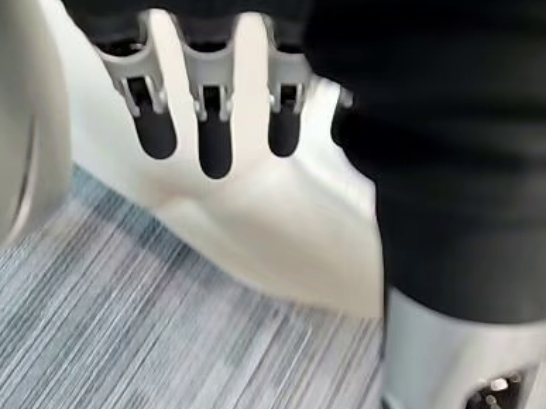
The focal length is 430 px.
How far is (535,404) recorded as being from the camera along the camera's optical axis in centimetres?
116.6

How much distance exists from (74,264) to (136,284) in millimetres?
90

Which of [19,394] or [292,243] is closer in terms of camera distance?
[292,243]

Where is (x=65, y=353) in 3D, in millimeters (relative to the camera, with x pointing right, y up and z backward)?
(-281, -202, -556)

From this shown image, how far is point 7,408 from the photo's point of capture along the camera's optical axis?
51.4 centimetres

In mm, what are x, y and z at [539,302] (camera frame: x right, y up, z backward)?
(41, -15, -65)

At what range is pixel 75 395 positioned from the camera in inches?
21.82

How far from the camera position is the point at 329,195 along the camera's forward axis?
1.081 feet

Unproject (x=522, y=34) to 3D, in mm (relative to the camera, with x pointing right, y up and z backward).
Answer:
(27, 19, -50)

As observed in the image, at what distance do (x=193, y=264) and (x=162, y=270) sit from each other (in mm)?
50

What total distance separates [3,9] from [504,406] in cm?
15.9

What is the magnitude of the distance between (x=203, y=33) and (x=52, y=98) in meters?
0.083

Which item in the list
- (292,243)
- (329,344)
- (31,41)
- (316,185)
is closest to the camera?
(31,41)

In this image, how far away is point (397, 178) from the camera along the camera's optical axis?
0.214ft

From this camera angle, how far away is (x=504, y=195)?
58mm

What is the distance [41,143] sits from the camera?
0.157 m

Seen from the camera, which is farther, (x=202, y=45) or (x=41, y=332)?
(x=41, y=332)

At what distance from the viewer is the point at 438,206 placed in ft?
0.205

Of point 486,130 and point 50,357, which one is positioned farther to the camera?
point 50,357

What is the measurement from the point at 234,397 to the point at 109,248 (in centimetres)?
31.3

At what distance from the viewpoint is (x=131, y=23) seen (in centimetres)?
10.7

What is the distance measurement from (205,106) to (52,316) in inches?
19.91

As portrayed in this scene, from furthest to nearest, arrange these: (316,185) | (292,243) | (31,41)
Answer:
(292,243) > (316,185) > (31,41)
